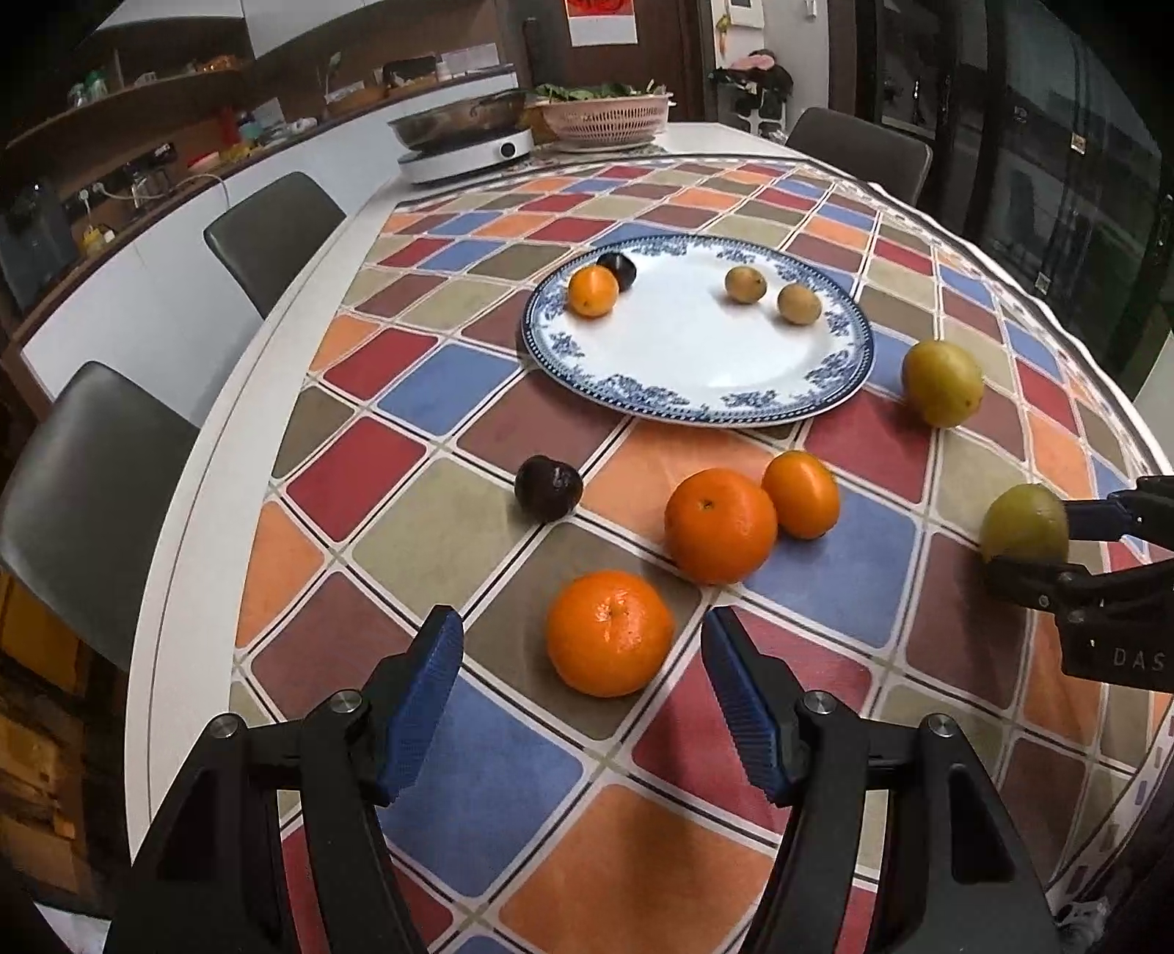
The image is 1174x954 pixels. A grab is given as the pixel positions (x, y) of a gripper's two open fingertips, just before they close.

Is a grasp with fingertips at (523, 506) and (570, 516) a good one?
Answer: No

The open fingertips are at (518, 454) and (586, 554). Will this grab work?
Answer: Yes

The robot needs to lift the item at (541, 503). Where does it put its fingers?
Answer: [[495, 518], [610, 484]]

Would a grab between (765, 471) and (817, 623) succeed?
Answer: No

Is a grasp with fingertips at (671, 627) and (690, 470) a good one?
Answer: No

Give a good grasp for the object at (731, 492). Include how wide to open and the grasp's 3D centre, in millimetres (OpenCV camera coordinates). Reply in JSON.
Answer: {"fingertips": [[637, 522], [795, 565]], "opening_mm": 63, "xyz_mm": [50, 17, 163]}

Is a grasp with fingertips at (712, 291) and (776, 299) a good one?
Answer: Yes

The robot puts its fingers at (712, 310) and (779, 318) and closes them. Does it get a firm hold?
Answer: No

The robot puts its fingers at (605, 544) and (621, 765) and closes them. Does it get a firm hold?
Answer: Yes

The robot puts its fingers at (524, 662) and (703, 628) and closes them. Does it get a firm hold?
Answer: Yes

